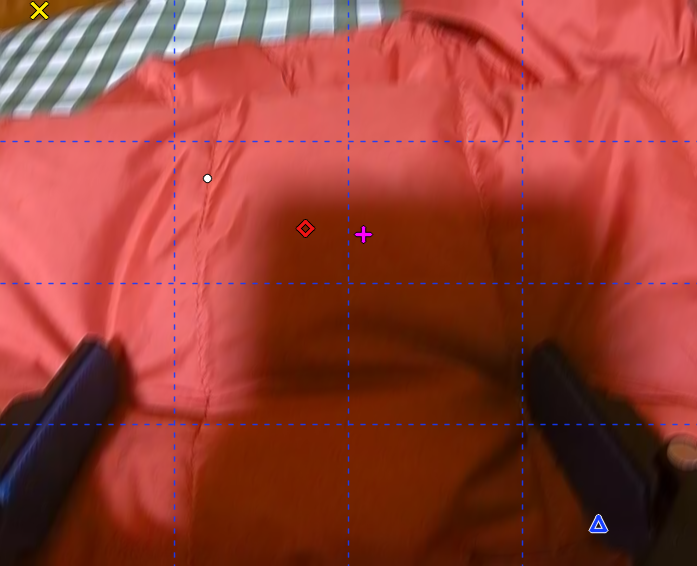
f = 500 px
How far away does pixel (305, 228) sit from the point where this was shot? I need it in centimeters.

12.2

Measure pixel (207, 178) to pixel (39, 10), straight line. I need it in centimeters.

39.7

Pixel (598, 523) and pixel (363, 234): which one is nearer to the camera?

pixel (598, 523)

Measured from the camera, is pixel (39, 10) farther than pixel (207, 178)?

Yes

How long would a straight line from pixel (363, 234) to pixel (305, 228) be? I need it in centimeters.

1.4

